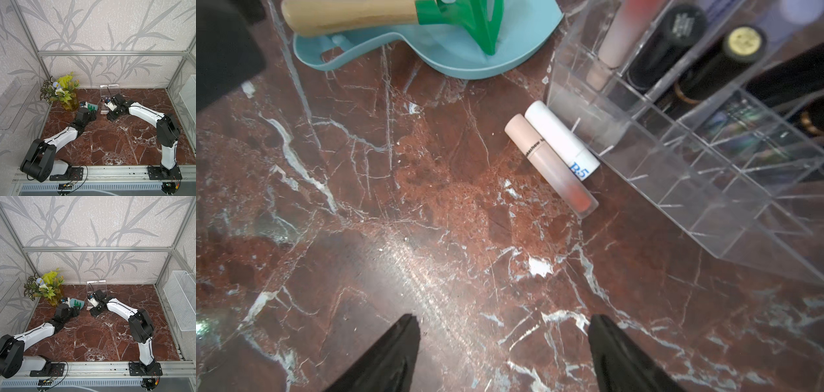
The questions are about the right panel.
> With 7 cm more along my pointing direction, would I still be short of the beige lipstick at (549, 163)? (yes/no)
yes
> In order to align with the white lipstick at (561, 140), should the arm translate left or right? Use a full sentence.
Relative to my fingers, the white lipstick at (561, 140) is on my right.
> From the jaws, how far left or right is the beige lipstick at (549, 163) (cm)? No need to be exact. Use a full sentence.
I need to move sideways to line up with the beige lipstick at (549, 163), and the move is 4 cm to the right.
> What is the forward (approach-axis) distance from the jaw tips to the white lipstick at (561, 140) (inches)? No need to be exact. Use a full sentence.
The gripper's remaining advance to be level with the white lipstick at (561, 140) is 4 in.
